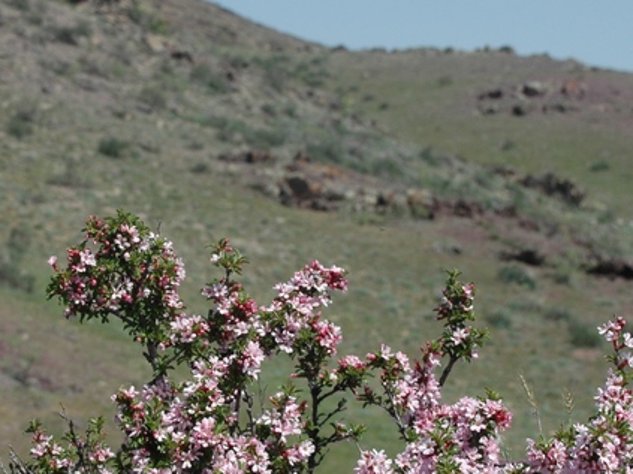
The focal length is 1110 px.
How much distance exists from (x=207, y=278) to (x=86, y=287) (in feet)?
51.5

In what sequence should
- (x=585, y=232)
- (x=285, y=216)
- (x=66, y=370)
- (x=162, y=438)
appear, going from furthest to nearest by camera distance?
(x=585, y=232) → (x=285, y=216) → (x=66, y=370) → (x=162, y=438)

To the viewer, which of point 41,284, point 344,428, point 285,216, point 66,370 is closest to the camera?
point 344,428

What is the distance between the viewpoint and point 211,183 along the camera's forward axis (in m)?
26.3

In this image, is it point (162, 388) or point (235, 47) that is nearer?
point (162, 388)

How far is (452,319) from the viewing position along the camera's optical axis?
14.0ft

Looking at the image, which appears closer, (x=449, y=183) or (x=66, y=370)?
(x=66, y=370)

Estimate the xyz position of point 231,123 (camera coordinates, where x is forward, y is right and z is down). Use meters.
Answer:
(33.35, -2.57, -3.41)

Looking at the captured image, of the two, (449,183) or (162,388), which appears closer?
(162,388)

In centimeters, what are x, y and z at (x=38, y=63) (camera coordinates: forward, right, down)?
(3195, -811, -508)

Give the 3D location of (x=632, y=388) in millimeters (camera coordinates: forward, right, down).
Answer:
(3926, 1073, 519)

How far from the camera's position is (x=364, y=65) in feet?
232

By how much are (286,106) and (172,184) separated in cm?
1554

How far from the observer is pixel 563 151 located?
50.0m

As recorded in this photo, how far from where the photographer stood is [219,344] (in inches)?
162

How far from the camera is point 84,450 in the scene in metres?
3.99

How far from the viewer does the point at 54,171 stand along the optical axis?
2413cm

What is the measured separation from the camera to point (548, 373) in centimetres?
1942

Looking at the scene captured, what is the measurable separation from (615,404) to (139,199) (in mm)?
20662

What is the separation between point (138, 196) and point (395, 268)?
5.72 m

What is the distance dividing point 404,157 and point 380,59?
117ft

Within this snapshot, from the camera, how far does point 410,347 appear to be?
1835 centimetres

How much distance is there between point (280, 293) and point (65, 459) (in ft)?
3.37
